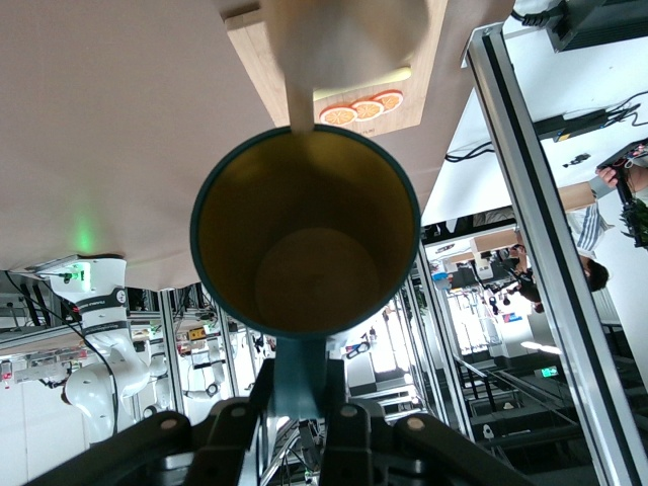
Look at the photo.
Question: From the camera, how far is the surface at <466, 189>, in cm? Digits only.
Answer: 126.1

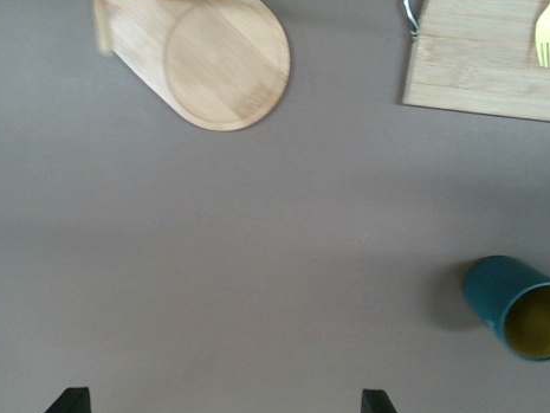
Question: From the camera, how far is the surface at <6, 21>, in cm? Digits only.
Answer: 48.2

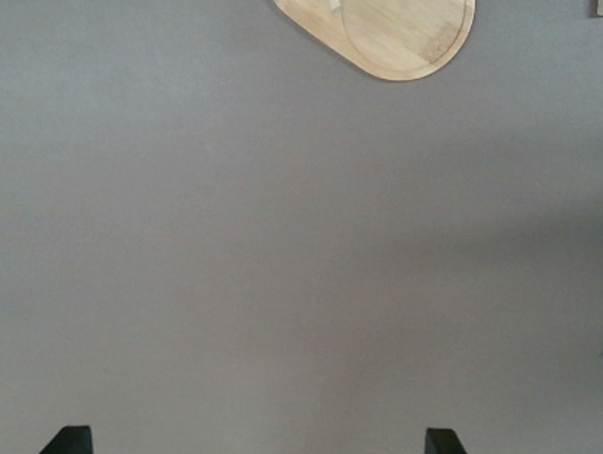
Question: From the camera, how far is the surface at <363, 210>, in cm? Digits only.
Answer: 61.0

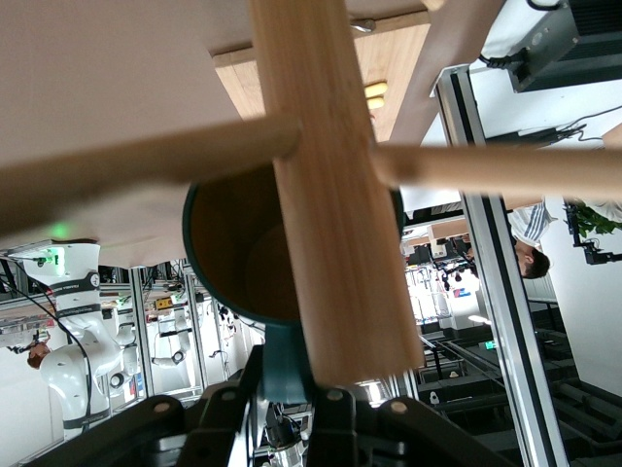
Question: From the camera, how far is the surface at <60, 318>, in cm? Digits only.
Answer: 104.1

